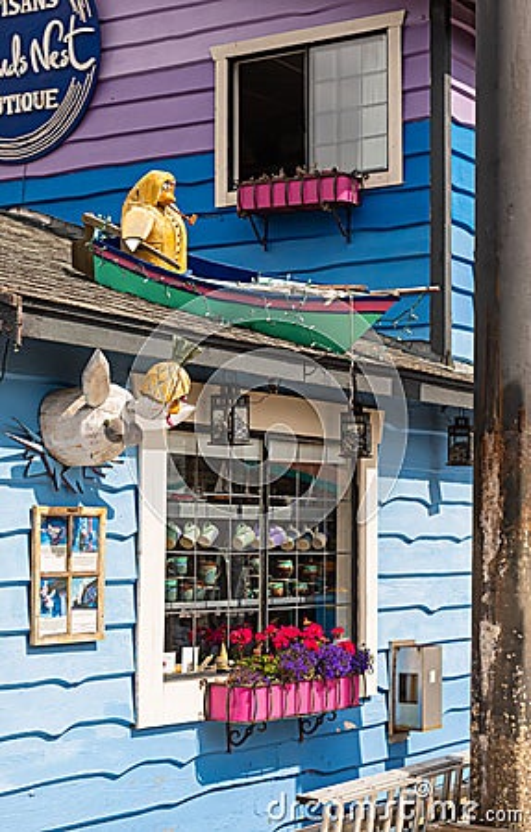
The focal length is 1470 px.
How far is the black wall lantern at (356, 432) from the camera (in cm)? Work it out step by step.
Endpoints: (358, 407), (358, 458)
Physical size ≈ 25.4 cm
Size in the image = 458 - 407 = 51 px
Depth = focal length · physical size / size in the image = 1470 · 25.4 / 51 = 732.1 cm
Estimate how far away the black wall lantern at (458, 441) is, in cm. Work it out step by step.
Endpoints: (460, 415), (459, 466)
Physical size ≈ 28.9 cm
Size in the image = √((460 - 459)² + (466 - 415)²) = 51 px
Depth = focal length · physical size / size in the image = 1470 · 28.9 / 51 = 833.0 cm
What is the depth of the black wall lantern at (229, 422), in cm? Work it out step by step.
Endpoints: (229, 394), (230, 445)
Physical size ≈ 23.1 cm
Size in the image = √((230 - 229)² + (445 - 394)²) = 51 px
Depth = focal length · physical size / size in the image = 1470 · 23.1 / 51 = 665.8 cm
